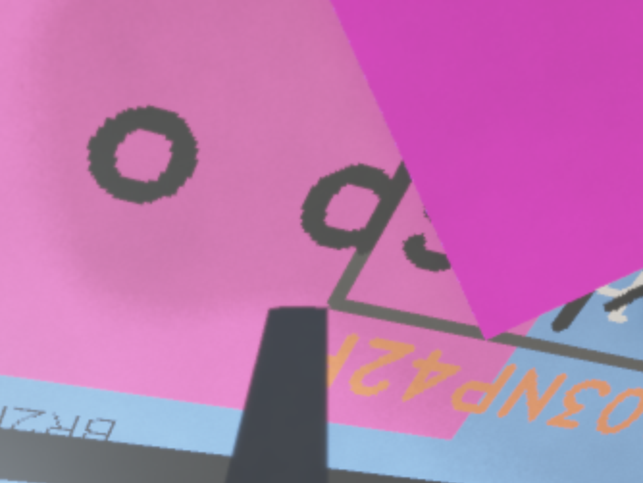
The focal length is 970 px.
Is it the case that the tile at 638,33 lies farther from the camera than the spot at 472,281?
No.
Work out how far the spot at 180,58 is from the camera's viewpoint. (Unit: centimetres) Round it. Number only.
15
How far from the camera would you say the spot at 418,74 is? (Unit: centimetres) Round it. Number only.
16
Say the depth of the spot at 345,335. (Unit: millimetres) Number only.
194
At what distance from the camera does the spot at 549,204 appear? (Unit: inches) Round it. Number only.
7
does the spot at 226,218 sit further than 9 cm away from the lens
Yes.
